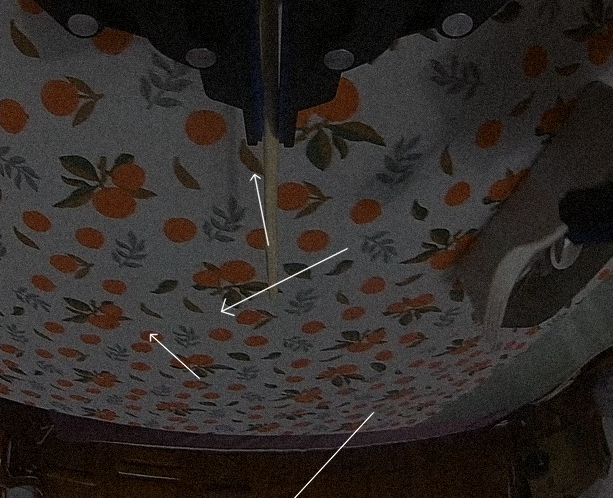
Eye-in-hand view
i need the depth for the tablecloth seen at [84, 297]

Approximately 26 centimetres

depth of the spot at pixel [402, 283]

Approximately 31 centimetres

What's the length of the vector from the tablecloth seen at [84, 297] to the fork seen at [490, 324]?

Approximately 32 centimetres

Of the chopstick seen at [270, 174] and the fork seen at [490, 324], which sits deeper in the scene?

The fork

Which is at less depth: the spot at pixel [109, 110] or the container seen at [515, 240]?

The spot at pixel [109, 110]

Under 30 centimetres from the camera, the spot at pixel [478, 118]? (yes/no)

Yes

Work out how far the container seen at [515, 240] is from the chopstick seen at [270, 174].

Approximately 20 centimetres

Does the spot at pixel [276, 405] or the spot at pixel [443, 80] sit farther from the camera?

The spot at pixel [276, 405]

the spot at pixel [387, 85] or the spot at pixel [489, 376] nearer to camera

The spot at pixel [387, 85]

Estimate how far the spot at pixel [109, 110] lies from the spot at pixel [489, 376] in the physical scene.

Approximately 66 centimetres

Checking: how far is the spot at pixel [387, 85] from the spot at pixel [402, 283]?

Approximately 18 centimetres

